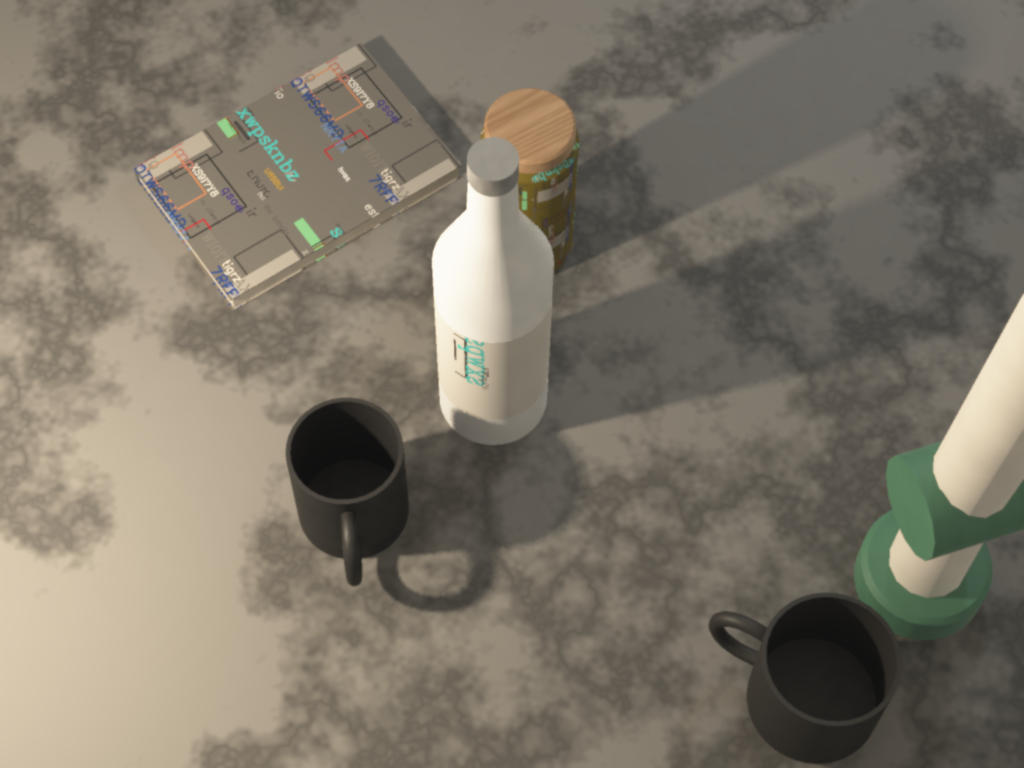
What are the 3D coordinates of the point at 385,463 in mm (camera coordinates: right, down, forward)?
(-87, 55, 1358)

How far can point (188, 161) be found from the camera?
1.468 meters

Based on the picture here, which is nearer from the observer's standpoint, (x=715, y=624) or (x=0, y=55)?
(x=715, y=624)

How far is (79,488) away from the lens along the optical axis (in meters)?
1.363

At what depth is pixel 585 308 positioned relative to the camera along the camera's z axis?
143.1 centimetres

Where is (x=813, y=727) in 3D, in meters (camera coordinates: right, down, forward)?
(0.186, 0.211, 1.215)

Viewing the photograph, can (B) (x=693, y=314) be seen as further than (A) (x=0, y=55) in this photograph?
No

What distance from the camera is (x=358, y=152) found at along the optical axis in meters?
1.472

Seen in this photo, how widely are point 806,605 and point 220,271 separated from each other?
48.6 centimetres

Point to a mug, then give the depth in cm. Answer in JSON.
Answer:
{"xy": [816, 674], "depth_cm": 130.1}

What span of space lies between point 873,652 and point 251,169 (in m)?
0.574

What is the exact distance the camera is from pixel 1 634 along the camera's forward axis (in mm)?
1314

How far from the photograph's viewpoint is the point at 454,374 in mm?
1307

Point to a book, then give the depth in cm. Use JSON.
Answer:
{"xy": [297, 175], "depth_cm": 146.3}

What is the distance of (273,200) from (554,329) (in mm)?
229

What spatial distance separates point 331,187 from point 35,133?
0.236 m

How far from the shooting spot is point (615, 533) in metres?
1.350

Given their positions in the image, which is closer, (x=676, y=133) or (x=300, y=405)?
(x=300, y=405)

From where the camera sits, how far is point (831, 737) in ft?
4.023
